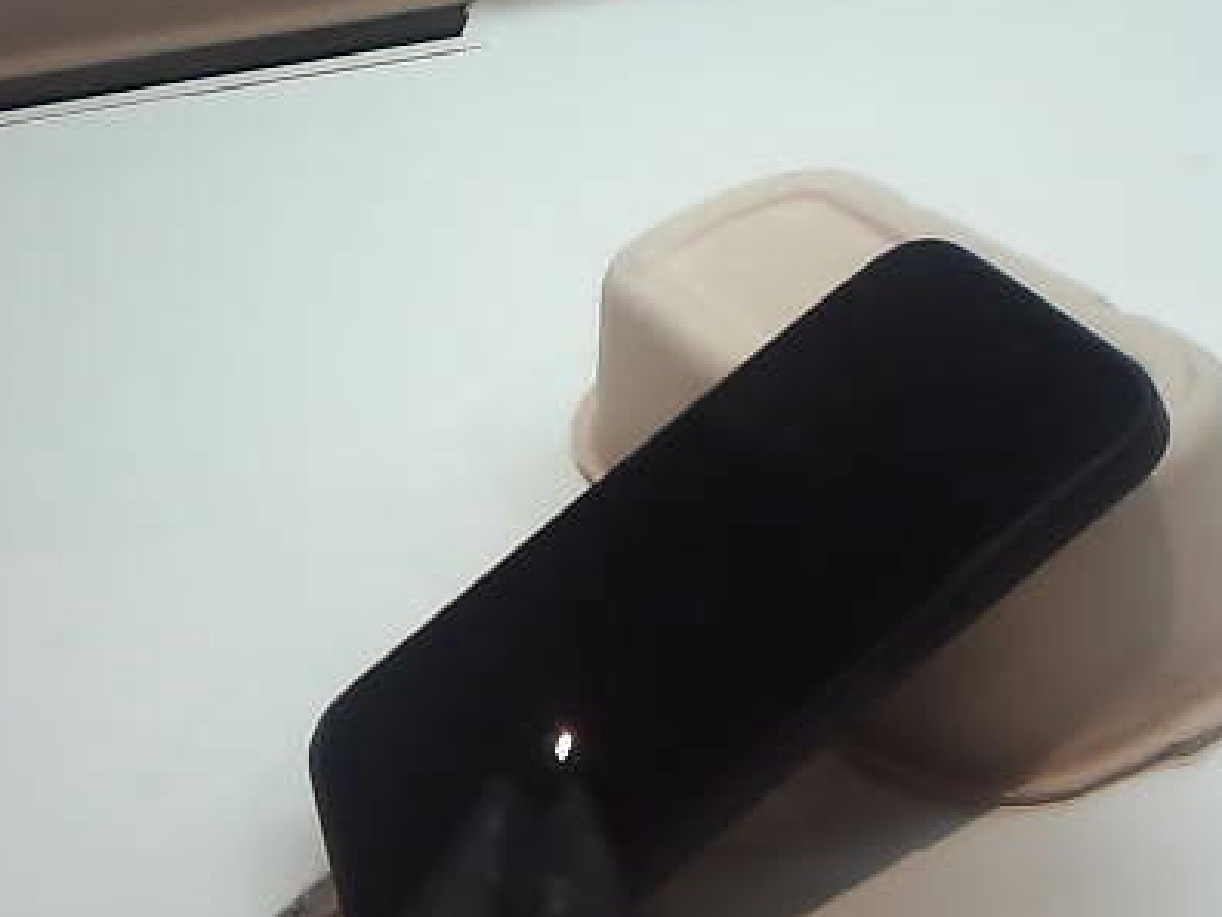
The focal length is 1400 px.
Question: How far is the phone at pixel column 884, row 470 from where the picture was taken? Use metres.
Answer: Around 0.248 m.

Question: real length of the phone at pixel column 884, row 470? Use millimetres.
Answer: Around 163 mm.

